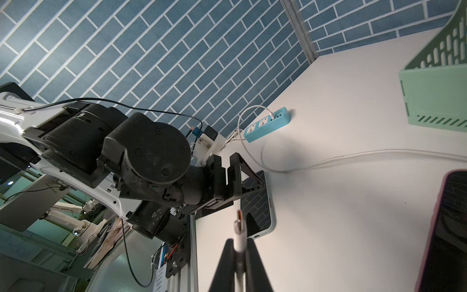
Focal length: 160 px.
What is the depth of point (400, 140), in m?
0.248
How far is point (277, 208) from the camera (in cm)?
30.9
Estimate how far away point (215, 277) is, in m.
0.067
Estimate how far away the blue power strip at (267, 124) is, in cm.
49.6
